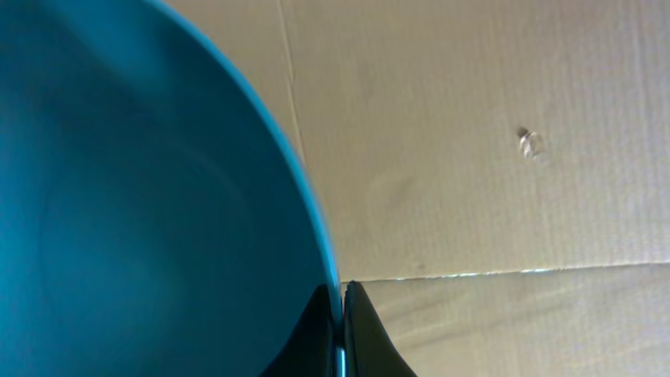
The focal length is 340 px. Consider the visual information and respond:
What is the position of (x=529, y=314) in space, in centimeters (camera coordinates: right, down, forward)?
(17.1, 11.1, 29.3)

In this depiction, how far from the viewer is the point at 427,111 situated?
29.7 cm

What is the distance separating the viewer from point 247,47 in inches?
13.53

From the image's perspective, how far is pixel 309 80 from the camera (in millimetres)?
328

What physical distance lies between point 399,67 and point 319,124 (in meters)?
0.09

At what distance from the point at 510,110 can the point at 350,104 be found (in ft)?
0.45

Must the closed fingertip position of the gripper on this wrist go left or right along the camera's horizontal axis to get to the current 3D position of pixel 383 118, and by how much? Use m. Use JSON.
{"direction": "right", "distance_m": 0.048}

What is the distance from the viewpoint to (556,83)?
26.5 centimetres

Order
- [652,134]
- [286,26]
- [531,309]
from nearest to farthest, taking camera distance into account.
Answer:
1. [652,134]
2. [531,309]
3. [286,26]

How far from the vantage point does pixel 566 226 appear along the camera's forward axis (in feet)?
0.90

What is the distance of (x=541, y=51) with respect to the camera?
26.5cm

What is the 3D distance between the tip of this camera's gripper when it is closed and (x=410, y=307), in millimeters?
256

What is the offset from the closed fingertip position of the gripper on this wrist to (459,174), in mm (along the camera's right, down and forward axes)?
(111, -46, 201)

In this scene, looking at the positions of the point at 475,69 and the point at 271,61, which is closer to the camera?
the point at 475,69

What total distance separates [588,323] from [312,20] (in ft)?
1.17

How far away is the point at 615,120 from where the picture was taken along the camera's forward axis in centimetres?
25.6

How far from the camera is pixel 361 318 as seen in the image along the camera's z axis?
0.07m

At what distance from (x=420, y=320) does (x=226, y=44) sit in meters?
0.34

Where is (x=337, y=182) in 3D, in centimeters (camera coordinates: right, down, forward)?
(0.6, -0.4, 33.2)

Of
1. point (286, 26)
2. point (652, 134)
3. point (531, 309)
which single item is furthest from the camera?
point (286, 26)

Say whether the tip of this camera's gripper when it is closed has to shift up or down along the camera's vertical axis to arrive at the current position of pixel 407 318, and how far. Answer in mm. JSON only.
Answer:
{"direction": "down", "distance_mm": 93}

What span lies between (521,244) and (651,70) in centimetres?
15.7

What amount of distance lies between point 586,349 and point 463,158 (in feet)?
0.62

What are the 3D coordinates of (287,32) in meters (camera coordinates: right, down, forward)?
(-0.043, -0.149, 0.328)

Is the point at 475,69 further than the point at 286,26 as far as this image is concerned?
No

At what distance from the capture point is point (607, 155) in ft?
0.85

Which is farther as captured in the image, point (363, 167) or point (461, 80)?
point (363, 167)
